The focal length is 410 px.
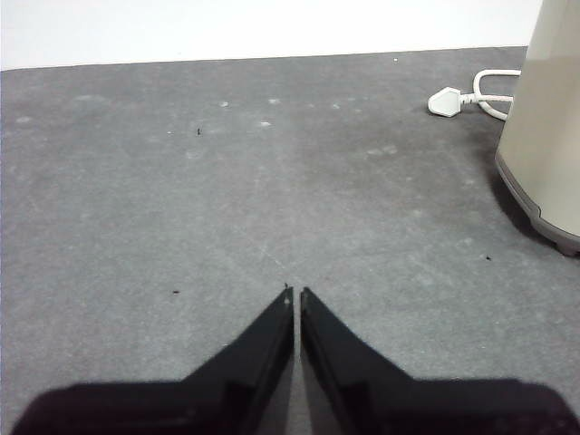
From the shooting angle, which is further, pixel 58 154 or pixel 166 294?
pixel 58 154

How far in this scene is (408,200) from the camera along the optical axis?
0.356 m

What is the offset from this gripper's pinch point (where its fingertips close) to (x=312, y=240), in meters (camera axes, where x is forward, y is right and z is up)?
(0.181, 0.012, 0.010)

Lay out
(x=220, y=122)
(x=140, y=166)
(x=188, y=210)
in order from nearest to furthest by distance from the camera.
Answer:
(x=188, y=210) → (x=140, y=166) → (x=220, y=122)

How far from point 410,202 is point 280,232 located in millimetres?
117

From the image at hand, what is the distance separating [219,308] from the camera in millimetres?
262

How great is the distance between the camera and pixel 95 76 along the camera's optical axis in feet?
2.020

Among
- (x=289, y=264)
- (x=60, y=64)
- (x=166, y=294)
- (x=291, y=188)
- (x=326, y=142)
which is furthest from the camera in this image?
(x=60, y=64)

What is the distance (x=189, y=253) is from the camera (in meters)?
0.303

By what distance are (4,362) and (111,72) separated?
51.0 centimetres

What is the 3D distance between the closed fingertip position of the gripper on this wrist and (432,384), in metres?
0.079

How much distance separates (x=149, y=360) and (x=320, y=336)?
6.73 inches

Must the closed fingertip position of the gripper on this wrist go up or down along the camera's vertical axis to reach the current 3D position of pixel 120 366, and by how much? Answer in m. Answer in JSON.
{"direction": "down", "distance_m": 0.055}

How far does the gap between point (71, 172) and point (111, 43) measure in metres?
0.356

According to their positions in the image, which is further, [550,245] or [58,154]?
[58,154]

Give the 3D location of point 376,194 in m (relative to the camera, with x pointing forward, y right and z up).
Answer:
(0.364, 0.071, 0.021)

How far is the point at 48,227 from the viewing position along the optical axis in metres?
0.327

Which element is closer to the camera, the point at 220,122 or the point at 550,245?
the point at 550,245

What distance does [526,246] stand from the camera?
30.6 cm

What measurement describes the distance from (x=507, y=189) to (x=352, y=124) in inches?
7.37

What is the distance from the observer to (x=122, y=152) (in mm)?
425

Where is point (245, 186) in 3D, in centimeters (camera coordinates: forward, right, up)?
(37.6, -4.7, 2.9)

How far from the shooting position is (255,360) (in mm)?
86

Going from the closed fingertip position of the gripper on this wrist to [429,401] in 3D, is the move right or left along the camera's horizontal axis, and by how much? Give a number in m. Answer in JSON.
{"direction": "right", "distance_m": 0.017}

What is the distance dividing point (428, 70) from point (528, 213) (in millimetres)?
394

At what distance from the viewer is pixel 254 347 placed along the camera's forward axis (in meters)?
0.091

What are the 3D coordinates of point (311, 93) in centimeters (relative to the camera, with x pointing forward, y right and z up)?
(55.9, 2.0, 16.9)
